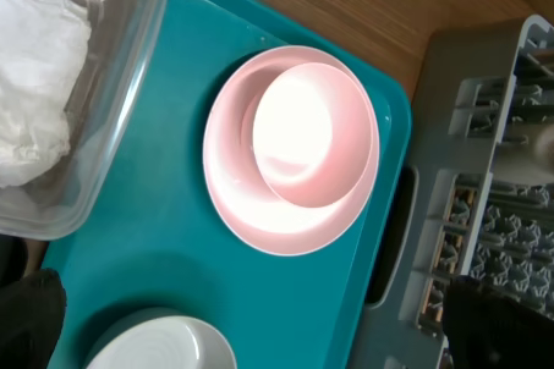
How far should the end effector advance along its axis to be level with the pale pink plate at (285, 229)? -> about 9.2 inches
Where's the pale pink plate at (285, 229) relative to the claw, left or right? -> right
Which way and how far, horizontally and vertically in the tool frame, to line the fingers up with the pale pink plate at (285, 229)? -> right: 1.1 inches and down: 6.3 inches
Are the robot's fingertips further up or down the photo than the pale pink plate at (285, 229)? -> down
